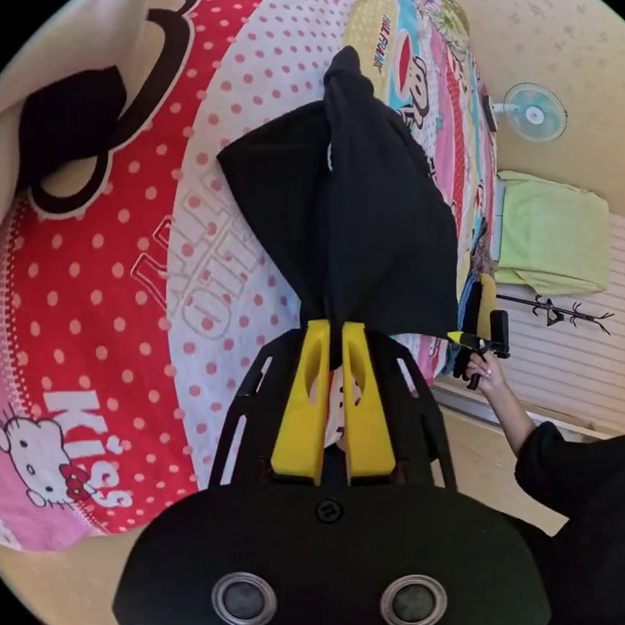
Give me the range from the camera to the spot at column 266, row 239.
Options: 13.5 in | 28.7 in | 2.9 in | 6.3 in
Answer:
6.3 in
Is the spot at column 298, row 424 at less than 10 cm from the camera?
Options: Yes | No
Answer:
Yes
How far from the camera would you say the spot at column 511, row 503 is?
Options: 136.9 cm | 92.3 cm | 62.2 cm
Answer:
62.2 cm
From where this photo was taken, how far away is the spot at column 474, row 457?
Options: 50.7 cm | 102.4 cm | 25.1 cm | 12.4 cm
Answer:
102.4 cm
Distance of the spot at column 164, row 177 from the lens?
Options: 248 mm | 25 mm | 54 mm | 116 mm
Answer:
116 mm
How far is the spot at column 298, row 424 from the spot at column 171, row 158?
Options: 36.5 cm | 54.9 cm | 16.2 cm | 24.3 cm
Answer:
16.2 cm
